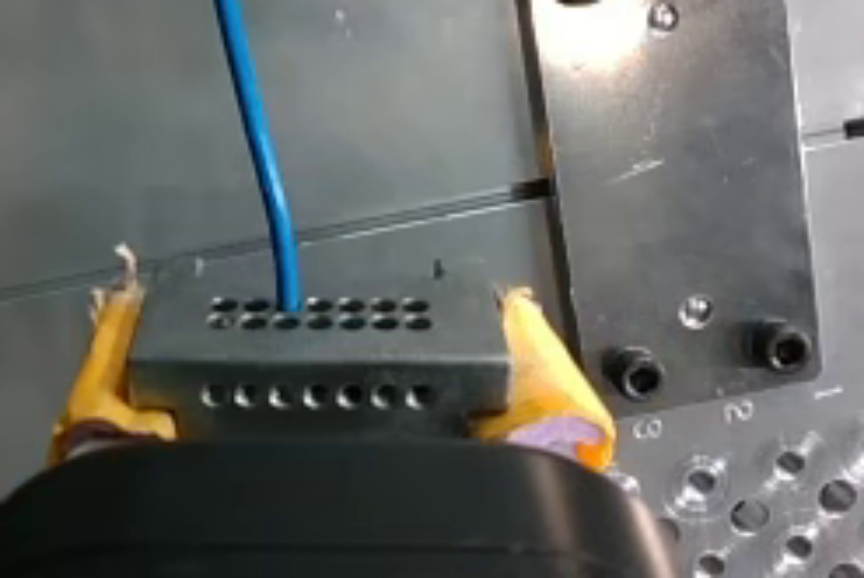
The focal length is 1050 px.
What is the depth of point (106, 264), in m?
0.210
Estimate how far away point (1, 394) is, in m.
0.213
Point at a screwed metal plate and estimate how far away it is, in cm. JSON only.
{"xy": [673, 159], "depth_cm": 21.0}
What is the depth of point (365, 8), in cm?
20.6
